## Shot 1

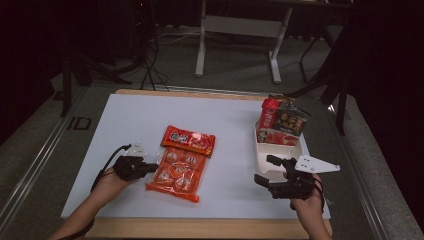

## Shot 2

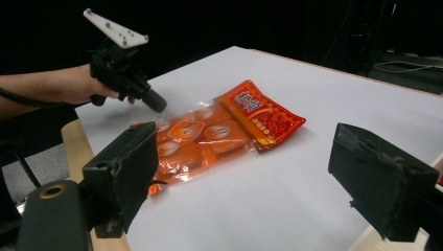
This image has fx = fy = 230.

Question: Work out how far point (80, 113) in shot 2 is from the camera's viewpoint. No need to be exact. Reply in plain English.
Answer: 52 cm from the camera.

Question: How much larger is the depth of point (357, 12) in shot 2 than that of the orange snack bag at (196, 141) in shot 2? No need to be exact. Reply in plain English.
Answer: Roughly 111 cm farther from the camera.

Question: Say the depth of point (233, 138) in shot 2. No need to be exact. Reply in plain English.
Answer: 36 cm from the camera.

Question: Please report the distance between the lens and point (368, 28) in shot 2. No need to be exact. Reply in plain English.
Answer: It's about 153 cm away.

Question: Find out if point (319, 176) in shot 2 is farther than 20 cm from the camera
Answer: yes

